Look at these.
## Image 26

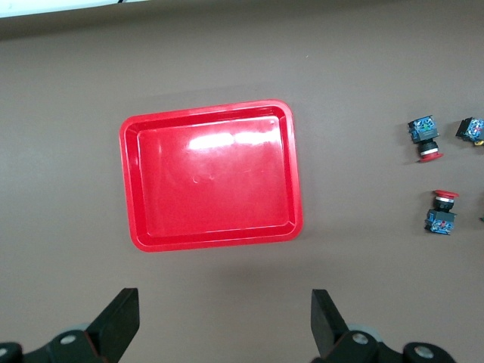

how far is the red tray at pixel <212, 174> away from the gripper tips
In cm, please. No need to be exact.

42 cm

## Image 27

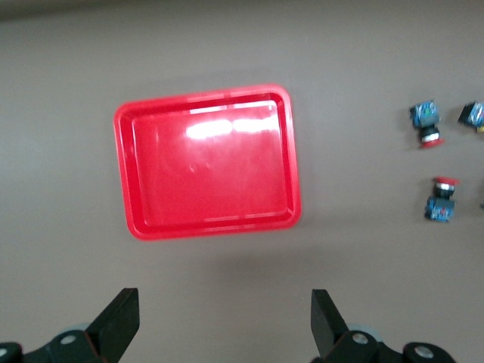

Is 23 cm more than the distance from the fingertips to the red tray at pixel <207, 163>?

no

